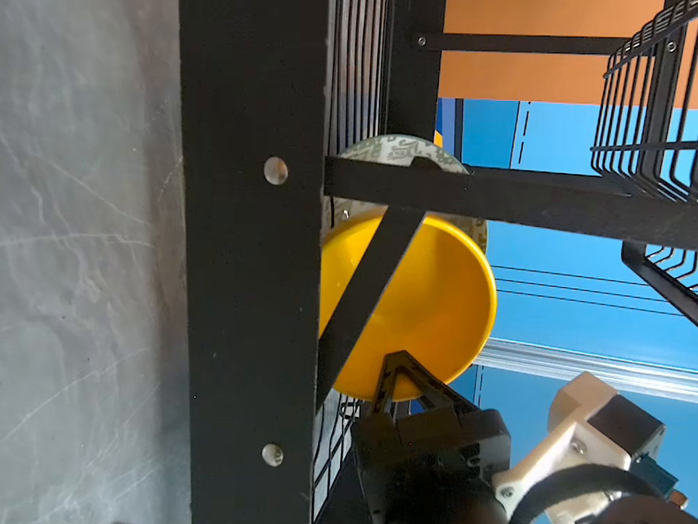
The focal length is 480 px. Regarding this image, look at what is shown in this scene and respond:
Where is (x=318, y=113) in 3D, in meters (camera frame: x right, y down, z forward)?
(-0.009, -0.042, 0.149)

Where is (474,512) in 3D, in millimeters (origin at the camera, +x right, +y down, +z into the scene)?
(54, 100, 196)

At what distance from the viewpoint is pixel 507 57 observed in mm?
512

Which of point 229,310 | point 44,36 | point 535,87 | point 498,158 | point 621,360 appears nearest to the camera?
point 44,36

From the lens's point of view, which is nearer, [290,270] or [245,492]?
[290,270]

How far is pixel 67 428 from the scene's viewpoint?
0.533 feet

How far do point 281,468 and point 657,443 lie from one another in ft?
0.60

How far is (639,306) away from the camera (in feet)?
2.58

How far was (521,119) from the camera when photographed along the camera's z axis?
1.861 feet

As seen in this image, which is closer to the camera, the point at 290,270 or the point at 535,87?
the point at 290,270

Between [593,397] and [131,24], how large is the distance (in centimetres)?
25.4

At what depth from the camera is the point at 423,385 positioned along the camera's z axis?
10.62 inches

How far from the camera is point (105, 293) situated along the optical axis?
172 mm

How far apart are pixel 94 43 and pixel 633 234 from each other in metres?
0.17

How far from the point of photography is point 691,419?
2.916ft

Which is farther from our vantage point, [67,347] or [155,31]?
[155,31]

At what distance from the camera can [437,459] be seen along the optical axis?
0.20 metres

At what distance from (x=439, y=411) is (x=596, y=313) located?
746 millimetres

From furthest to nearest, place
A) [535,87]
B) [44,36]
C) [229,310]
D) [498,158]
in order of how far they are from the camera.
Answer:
1. [498,158]
2. [535,87]
3. [229,310]
4. [44,36]

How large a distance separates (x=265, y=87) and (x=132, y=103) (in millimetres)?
55

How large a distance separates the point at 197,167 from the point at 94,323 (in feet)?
0.20

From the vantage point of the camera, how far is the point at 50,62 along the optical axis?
14.4cm

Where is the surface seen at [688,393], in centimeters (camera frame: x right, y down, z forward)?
(67.4, 24.4, 89.7)
